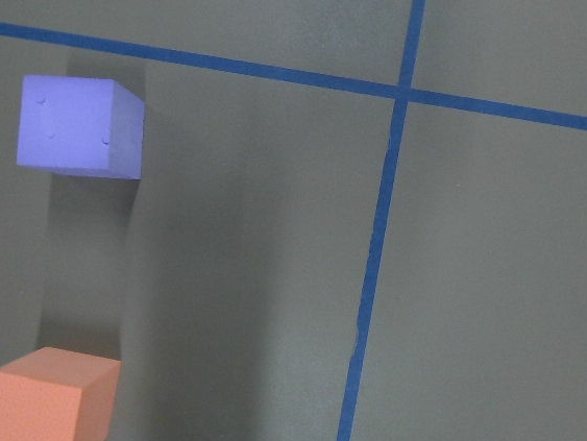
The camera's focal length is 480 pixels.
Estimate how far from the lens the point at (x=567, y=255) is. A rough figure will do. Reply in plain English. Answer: Looking through the camera, the point at (x=567, y=255) is about 363 millimeters away.
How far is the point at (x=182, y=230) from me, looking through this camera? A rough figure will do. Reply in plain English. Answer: Along the camera's viewing axis, the point at (x=182, y=230) is 373 millimeters out.
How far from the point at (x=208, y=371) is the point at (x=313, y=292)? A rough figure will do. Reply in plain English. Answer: The distance from the point at (x=313, y=292) to the point at (x=208, y=371) is 101 millimeters.
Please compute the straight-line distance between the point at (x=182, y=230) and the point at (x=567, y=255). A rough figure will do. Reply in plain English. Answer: The real-world distance between the point at (x=182, y=230) and the point at (x=567, y=255) is approximately 295 millimeters.
